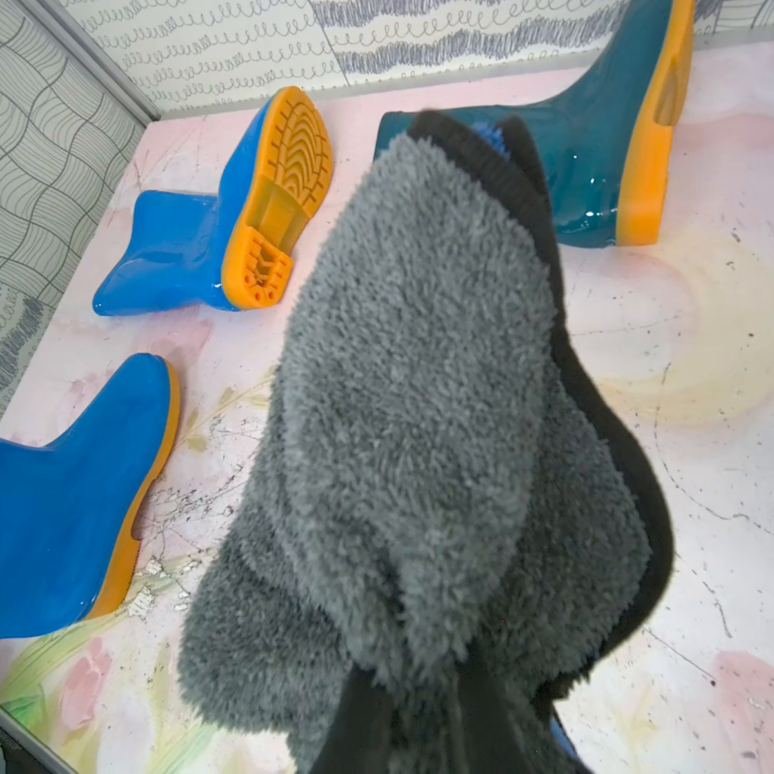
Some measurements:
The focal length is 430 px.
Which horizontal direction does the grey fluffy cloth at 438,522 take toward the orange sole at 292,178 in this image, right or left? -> Left.
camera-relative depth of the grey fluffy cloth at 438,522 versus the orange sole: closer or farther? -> Closer.
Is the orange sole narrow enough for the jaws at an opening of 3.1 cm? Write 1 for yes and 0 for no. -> 0
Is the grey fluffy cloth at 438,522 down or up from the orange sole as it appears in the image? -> Down.
